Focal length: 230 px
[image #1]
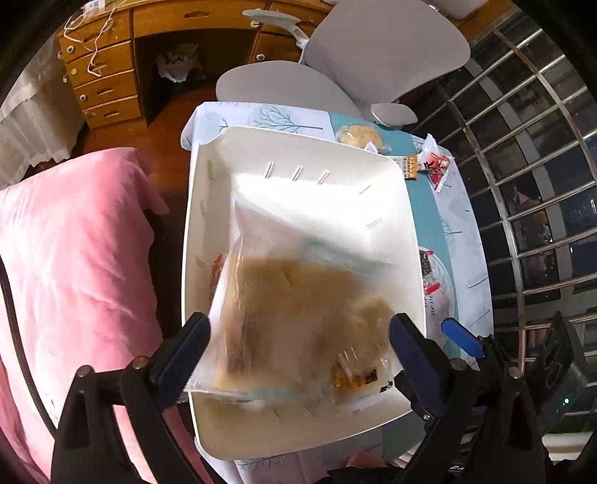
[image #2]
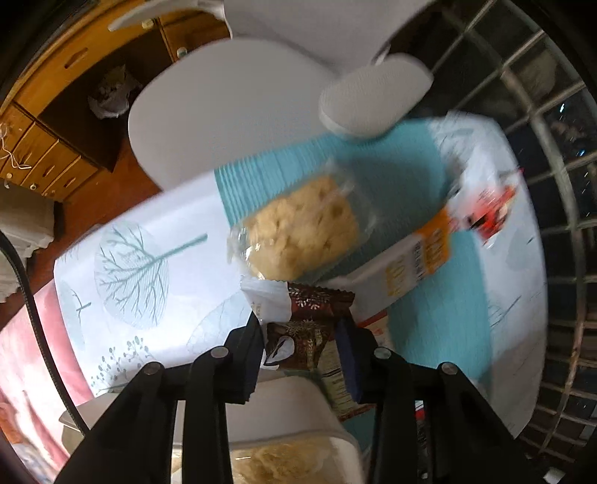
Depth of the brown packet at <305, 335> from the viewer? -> 11.3 cm
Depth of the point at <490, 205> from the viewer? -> 13.9 cm
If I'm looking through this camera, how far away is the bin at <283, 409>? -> 10.8 cm
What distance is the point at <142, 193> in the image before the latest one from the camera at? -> 43.7 cm
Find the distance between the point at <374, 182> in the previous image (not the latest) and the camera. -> 31.0 cm
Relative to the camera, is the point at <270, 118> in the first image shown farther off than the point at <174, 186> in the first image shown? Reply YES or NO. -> NO
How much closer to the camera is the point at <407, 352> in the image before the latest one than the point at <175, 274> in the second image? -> 8.0 cm
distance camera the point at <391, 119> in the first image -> 40.7 cm
